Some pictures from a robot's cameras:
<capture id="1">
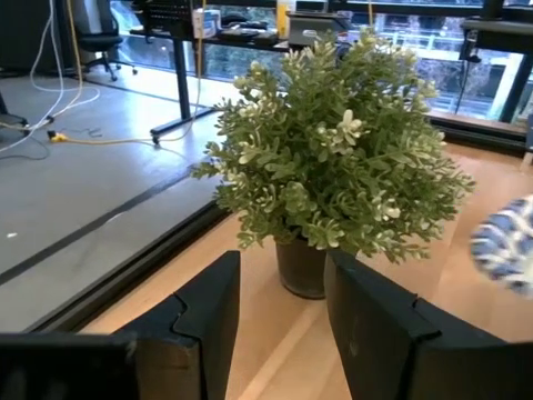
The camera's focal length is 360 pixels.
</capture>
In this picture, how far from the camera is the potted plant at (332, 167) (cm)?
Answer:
Its depth is about 23.3 centimetres.
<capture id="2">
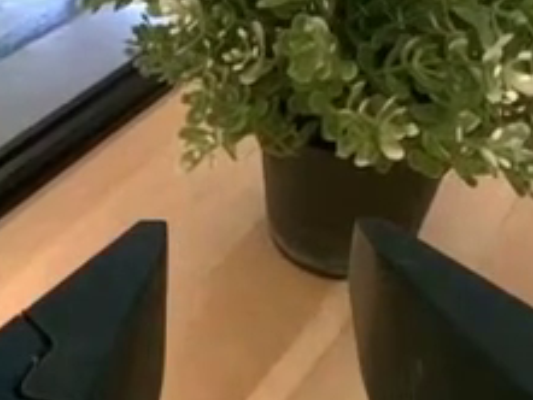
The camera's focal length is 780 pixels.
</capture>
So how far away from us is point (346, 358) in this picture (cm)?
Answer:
Depth: 30.7 centimetres.
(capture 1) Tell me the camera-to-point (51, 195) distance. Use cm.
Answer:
199.1 centimetres.
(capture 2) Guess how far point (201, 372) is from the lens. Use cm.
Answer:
Looks like 29.7 centimetres.
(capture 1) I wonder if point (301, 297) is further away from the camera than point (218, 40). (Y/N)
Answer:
N.
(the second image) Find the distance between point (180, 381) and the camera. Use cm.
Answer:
Roughly 29.2 centimetres.
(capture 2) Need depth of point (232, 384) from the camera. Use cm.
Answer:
Maybe 29.3 centimetres.
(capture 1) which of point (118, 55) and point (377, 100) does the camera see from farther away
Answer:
Point (118, 55) is the more distant one.
